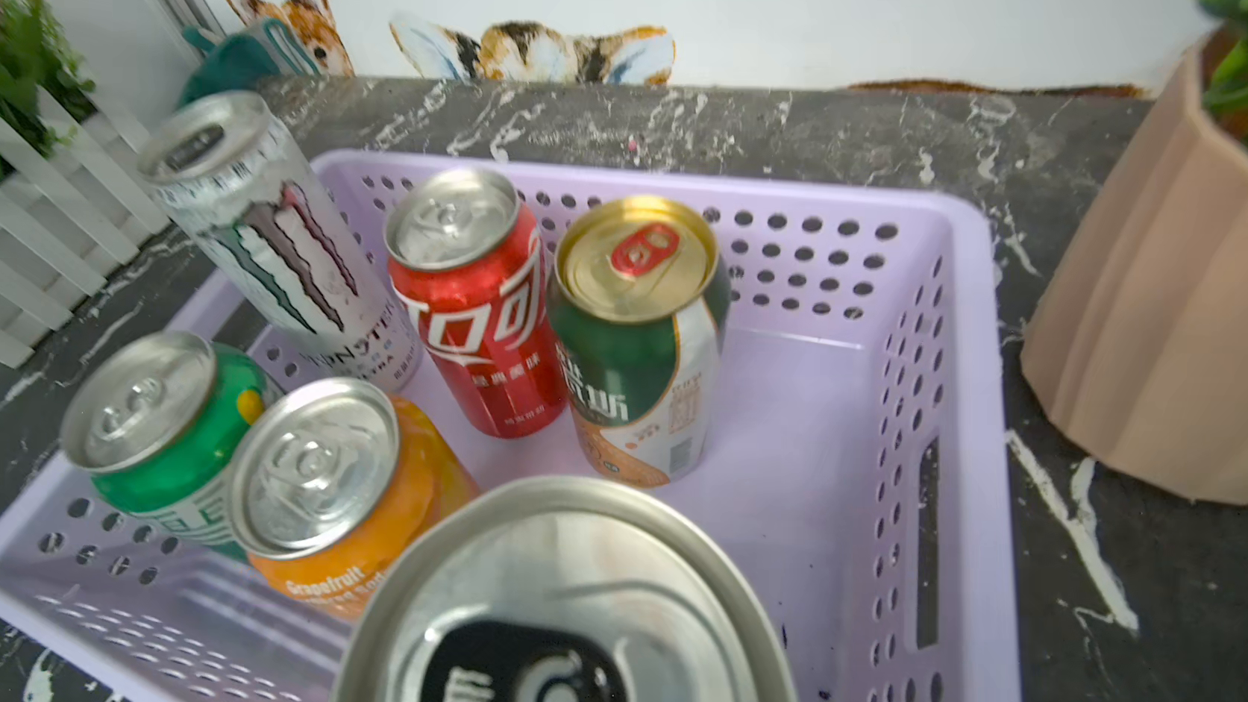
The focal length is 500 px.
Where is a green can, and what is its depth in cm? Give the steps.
Location: (637, 304)
Edge pixels: (551, 325), (720, 354)
Size in pixels = √((720 − 551)² + (354 − 325)²) = 171 px
Physical size ≈ 5.9 cm
Distance from the camera = focal length × physical size ÷ size in pixels = 500 × 5.9 ÷ 171 = 17.3 cm
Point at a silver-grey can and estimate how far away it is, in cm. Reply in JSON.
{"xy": [562, 698], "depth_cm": 6.3}
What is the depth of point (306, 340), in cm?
26.4
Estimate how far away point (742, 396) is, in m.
0.264
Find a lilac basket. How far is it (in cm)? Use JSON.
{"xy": [846, 490], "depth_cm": 23.0}
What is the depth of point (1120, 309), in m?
0.178
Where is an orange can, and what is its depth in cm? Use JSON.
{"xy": [348, 474], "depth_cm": 14.4}
